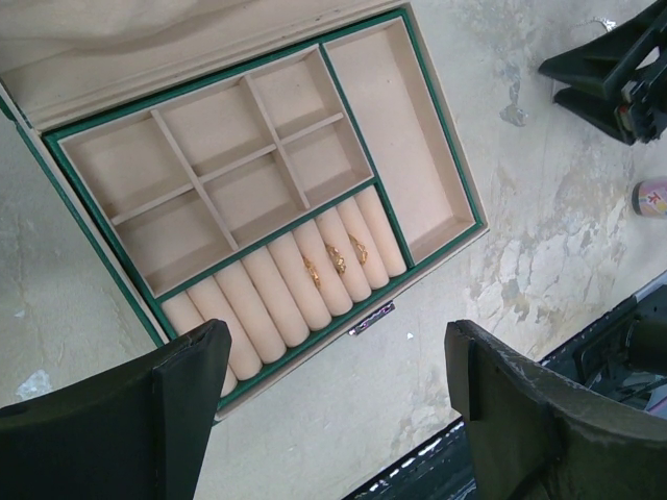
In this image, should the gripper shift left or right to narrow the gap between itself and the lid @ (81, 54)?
left
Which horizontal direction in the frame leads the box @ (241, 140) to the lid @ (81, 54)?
left
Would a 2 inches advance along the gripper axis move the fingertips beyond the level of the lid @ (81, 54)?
no
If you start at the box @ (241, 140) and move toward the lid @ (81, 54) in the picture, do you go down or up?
up
